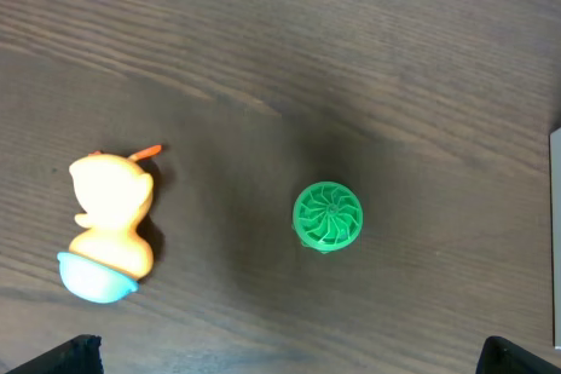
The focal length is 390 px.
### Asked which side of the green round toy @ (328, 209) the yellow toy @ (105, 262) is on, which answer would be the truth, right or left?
left

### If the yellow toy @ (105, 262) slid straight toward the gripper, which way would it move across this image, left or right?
right

